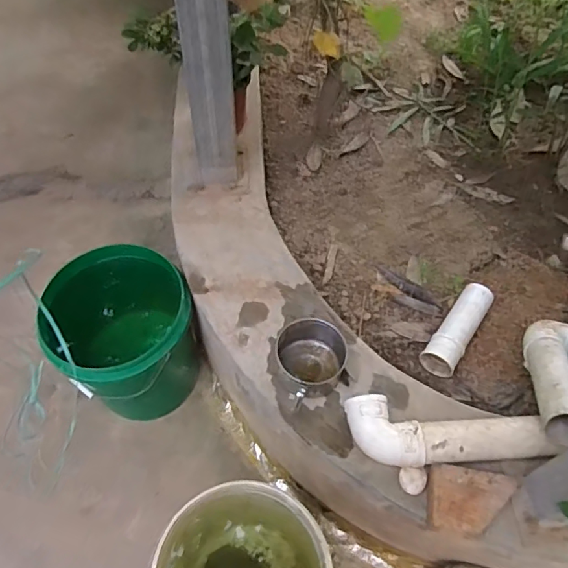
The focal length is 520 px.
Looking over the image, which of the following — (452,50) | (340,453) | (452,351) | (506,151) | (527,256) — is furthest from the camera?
(452,50)

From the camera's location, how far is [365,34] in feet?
6.86

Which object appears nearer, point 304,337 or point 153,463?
point 304,337

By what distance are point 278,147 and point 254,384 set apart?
87.4 cm

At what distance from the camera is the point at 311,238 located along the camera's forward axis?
57.02 inches

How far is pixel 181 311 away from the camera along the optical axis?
1.17 m

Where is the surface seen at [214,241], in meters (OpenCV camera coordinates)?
(-0.169, -0.104, 1.261)

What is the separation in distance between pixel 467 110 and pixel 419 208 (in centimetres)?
54.7

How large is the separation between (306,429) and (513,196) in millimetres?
1073

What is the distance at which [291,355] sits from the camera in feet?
3.62

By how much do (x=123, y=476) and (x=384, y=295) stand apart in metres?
0.81

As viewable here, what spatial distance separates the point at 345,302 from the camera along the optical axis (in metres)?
1.32

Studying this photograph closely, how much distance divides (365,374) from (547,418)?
0.34 meters

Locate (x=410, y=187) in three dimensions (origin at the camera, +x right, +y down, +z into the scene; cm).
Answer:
(39.6, -30.2, 162.2)

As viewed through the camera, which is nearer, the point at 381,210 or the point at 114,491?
the point at 114,491

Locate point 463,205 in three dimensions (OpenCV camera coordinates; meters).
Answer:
(0.554, -0.241, 1.591)

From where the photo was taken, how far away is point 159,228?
1844 millimetres

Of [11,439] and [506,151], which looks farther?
[506,151]

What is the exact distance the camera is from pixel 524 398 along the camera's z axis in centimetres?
118.4

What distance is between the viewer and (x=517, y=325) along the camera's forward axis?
1298 mm

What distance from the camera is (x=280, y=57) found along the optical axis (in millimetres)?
2001

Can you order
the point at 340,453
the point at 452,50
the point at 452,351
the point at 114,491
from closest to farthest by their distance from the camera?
the point at 340,453, the point at 452,351, the point at 114,491, the point at 452,50

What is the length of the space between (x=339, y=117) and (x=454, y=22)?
3.183 ft
